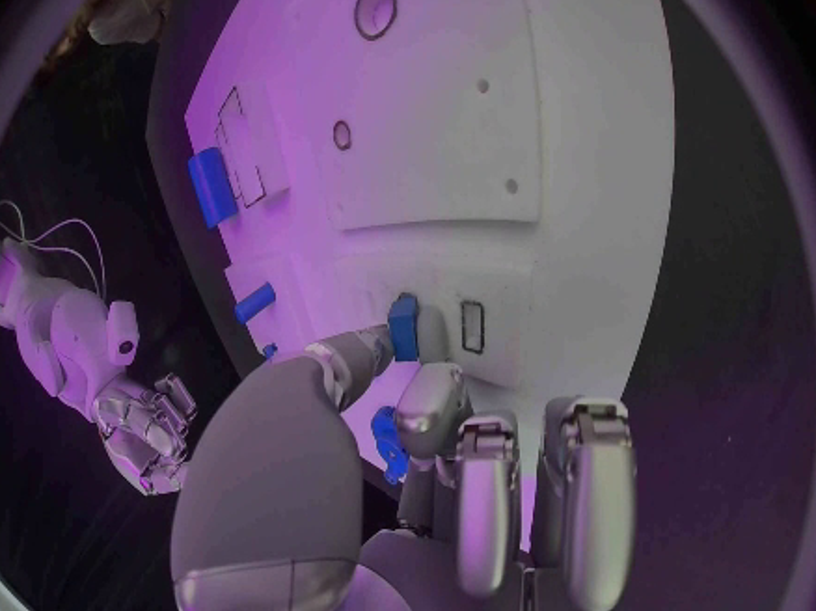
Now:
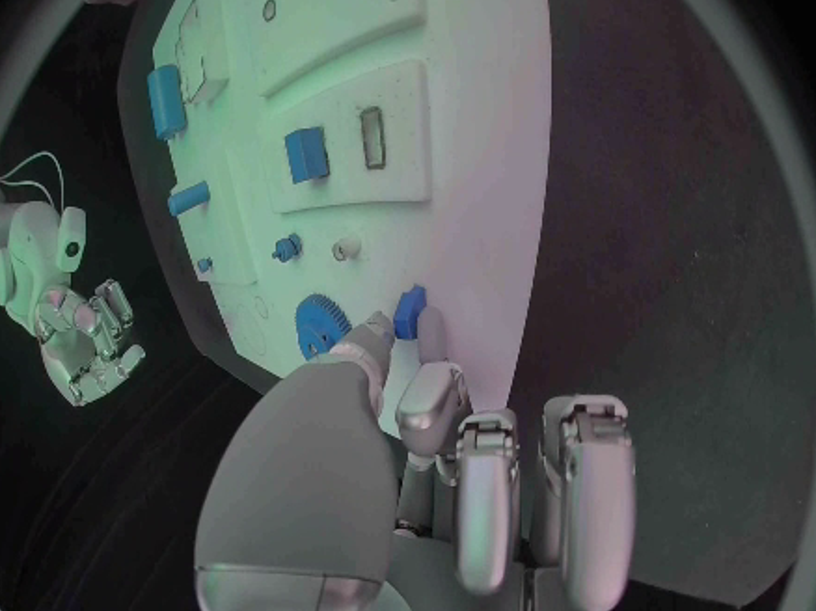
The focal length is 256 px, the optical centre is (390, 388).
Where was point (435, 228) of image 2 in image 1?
[521, 409]
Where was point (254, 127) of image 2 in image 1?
[329, 256]
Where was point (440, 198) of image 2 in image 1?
[531, 391]
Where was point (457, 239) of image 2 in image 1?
[539, 422]
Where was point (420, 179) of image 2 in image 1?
[515, 375]
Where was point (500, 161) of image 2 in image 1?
[590, 377]
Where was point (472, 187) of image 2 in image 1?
[561, 390]
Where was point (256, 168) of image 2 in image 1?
[331, 294]
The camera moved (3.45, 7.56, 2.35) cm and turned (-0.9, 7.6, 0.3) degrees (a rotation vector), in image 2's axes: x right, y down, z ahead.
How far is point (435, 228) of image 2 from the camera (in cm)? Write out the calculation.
Same point in image 1: (521, 409)
Lens distortion: too large to triangulate
Estimated depth ≈ 12.5 cm
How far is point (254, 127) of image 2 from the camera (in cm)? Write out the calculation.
Same point in image 1: (329, 256)
Lens distortion: too large to triangulate
Estimated depth ≈ 12.9 cm
